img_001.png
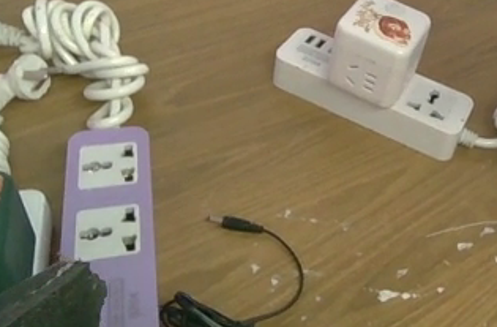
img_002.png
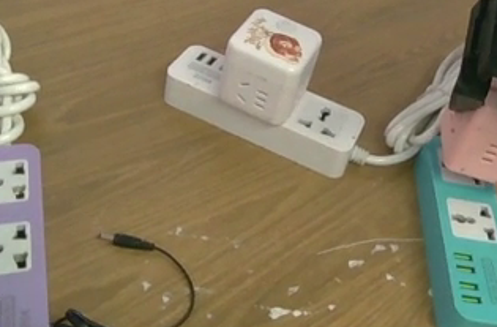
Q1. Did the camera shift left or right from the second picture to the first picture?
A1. left

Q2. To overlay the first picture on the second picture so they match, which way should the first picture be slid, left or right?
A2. left

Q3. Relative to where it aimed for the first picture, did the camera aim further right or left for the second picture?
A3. right

